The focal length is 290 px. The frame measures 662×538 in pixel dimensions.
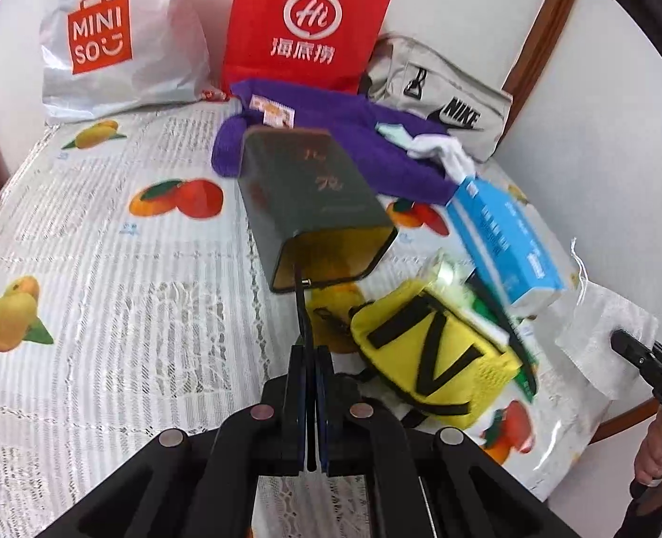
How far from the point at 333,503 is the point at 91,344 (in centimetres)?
17.1

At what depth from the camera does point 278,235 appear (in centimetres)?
15.7

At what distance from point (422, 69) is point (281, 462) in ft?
1.832

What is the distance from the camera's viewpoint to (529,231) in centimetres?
27.2

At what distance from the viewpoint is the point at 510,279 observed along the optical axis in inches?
9.59

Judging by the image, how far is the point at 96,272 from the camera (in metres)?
0.155

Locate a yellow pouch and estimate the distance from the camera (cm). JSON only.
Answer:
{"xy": [436, 344], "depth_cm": 16.5}

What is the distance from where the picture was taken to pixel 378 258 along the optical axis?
8.27 inches

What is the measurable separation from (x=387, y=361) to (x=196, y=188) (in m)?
0.209

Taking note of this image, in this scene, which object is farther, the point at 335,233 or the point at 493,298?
the point at 493,298

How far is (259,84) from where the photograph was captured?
1.151 ft

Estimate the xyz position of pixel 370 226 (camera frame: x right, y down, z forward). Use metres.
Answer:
(0.024, -0.025, 0.172)

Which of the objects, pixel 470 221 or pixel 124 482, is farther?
pixel 470 221

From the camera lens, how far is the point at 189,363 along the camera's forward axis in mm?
146

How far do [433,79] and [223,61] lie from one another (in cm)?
35.1

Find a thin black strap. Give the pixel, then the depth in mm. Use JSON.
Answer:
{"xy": [302, 302], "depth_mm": 145}

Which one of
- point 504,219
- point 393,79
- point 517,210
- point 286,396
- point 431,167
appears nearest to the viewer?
point 286,396

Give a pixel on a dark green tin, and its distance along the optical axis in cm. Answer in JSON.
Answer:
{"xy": [313, 188], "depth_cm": 17.5}

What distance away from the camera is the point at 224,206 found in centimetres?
22.8

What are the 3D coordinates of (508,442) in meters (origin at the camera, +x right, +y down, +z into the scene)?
(0.151, 0.140, 0.176)
